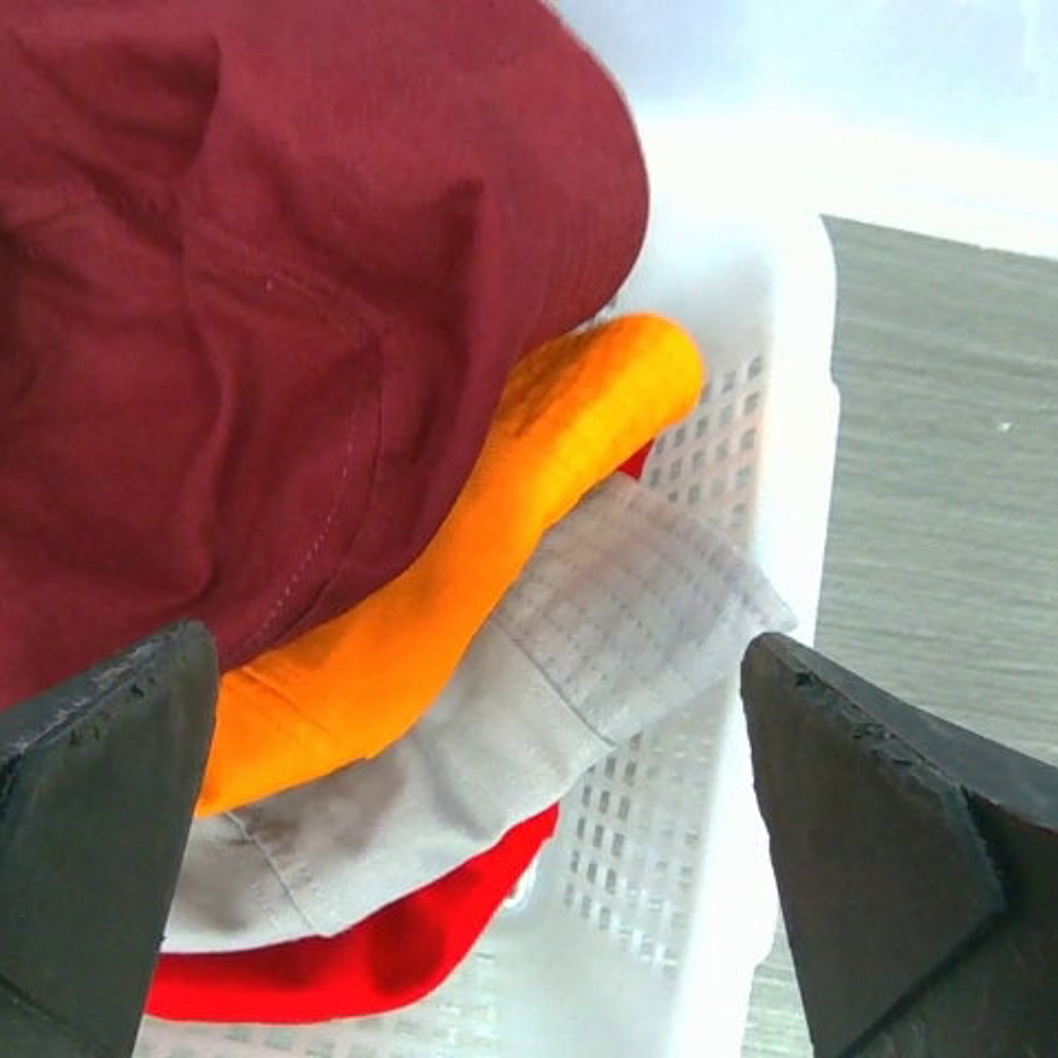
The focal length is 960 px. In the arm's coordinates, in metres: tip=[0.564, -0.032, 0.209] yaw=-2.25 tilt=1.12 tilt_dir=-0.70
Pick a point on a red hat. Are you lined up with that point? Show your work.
Red hat: pixel (349, 975)
Going straight down, the gripper lands at: (464, 692)
Offset right in the picture ≈ -0.028 m
Offset up in the picture ≈ -0.067 m
Picture right, in the arm's axes = (cos(yaw), sin(yaw)) = (cos(-2.25), sin(-2.25)) = (-0.628, -0.778)
Picture up, in the arm's axes = (-sin(yaw), cos(yaw)) = (0.778, -0.628)
Move = offset right · picture right + offset up · picture up = -0.028 · (-0.628, -0.778) + (-0.067) · (0.778, -0.628) = (-0.035, 0.064) m
New position = tip + move = (0.564, -0.032) + (-0.035, 0.064) = (0.529, 0.032) m
Length of the move = √((-0.035)² + 0.064²) = 0.073 m
Lined up (within 0.02 m)? 0.073 ≥ 0.02, so no
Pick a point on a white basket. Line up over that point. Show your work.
White basket: pixel (609, 970)
Going straight down, the gripper lands at: (464, 692)
Offset right in the picture ≈ 0.040 m
Offset up in the picture ≈ -0.072 m
Picture right, in the arm's axes = (cos(yaw), sin(yaw)) = (cos(-2.25), sin(-2.25)) = (-0.628, -0.778)
Picture up, in the arm's axes = (-sin(yaw), cos(yaw)) = (0.778, -0.628)
Move = offset right · picture right + offset up · picture up = 0.040 · (-0.628, -0.778) + (-0.072) · (0.778, -0.628) = (-0.081, 0.014) m
New position = tip + move = (0.564, -0.032) + (-0.081, 0.014) = (0.483, -0.018) m
Length of the move = √((-0.081)² + 0.014²) = 0.082 m
Lined up before moving (within 0.02 m)? 0.082 ≥ 0.02, so no
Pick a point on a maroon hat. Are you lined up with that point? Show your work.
Maroon hat: pixel (65, 287)
Going straight down, the gripper lands at: (464, 692)
Offset right in the picture ≈ -0.097 m
Offset up in the picture ≈ 0.095 m
Picture right, in the arm's axes = (cos(yaw), sin(yaw)) = (cos(-2.25), sin(-2.25)) = (-0.628, -0.778)
Picture up, in the arm's axes = (-sin(yaw), cos(yaw)) = (0.778, -0.628)
Move = offset right · picture right + offset up · picture up = -0.097 · (-0.628, -0.778) + 0.095 · (0.778, -0.628) = (0.135, 0.016) m
New position = tip + move = (0.564, -0.032) + (0.135, 0.016) = (0.699, -0.016) m
Length of the move = √(0.135² + 0.016²) = 0.136 m
Lined up (within 0.02 m)? 0.136 ≥ 0.02, so no
